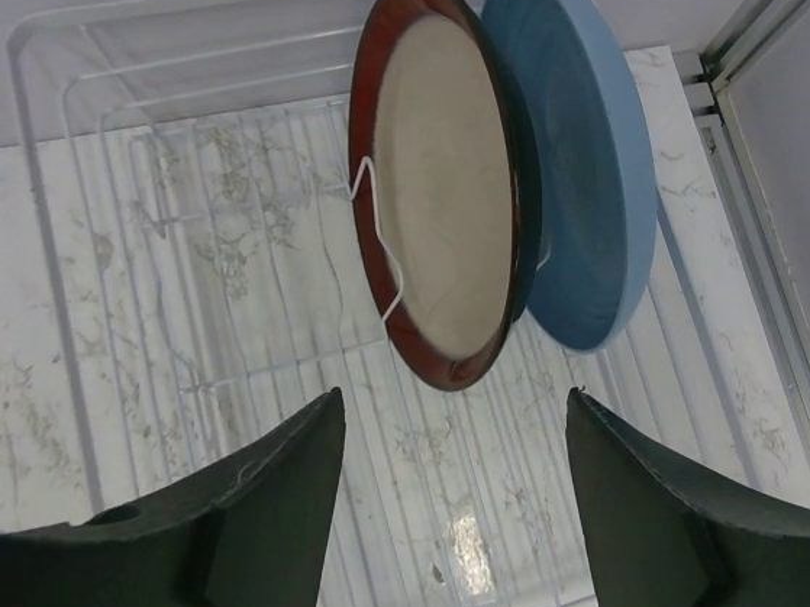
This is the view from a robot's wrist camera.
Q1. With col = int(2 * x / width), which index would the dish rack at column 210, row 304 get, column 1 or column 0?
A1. column 0

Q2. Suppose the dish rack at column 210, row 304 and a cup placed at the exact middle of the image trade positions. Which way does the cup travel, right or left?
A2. left

